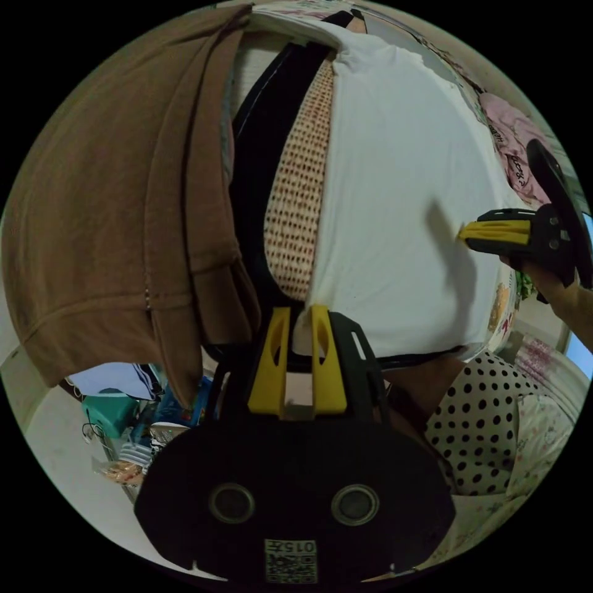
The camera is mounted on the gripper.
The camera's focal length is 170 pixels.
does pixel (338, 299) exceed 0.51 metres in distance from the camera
No
